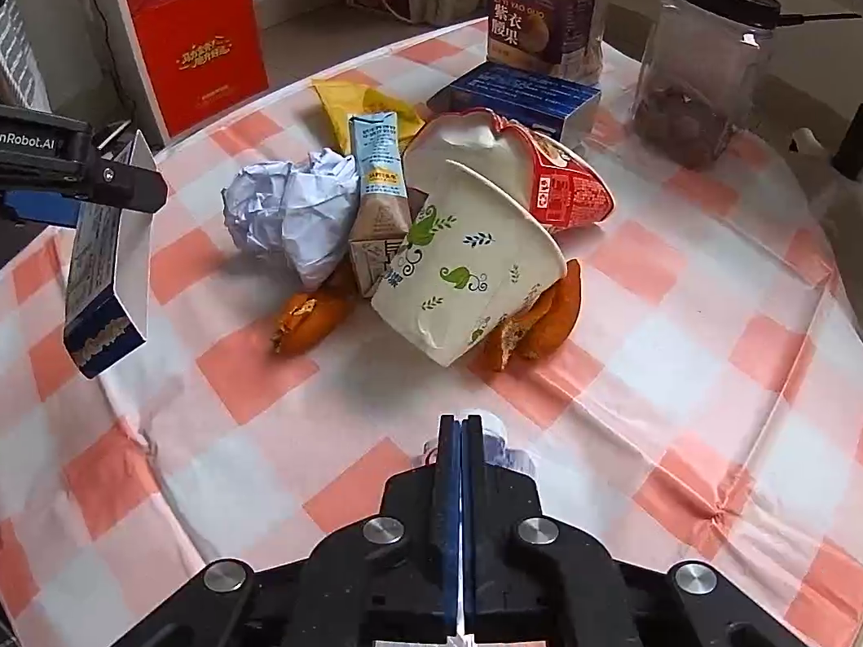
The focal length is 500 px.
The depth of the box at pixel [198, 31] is 76.9 cm.
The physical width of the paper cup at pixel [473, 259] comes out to 8.0 cm.
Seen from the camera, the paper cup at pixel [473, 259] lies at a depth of 22.9 cm.
